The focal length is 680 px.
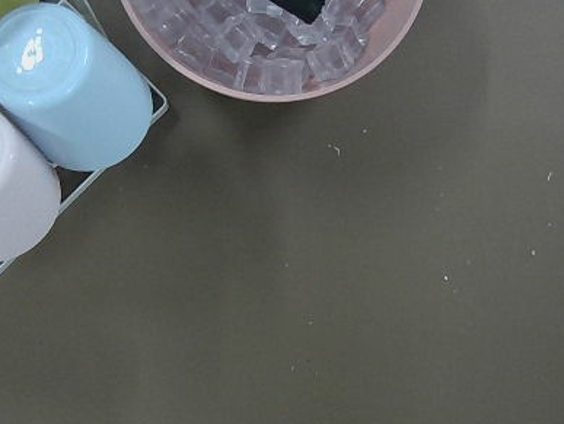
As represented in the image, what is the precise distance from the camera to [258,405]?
0.487 metres

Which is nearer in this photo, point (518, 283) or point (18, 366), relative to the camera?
point (18, 366)

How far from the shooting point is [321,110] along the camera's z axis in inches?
19.91

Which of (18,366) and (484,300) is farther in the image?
(484,300)

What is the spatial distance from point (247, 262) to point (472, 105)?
0.210 m

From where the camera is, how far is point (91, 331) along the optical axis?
480 mm

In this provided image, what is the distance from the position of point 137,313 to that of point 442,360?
224 mm

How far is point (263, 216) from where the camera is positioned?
497mm

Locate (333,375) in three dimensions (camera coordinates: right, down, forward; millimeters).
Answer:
(37, 118, 494)

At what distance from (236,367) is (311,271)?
0.284 ft

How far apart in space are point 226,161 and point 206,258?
7.3 centimetres

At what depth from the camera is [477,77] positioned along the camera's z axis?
20.38 inches

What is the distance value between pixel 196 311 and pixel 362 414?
141mm

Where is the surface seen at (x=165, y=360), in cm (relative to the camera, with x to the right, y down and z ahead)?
(-8.2, 10.5, 48.4)

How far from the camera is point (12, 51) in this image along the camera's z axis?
329 millimetres

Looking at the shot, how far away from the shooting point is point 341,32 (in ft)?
1.506

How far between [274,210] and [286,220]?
0.011m

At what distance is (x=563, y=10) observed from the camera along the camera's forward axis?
527mm

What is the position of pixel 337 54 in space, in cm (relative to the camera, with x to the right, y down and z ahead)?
(3.8, -10.7, 45.5)

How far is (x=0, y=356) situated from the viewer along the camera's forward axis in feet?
1.555
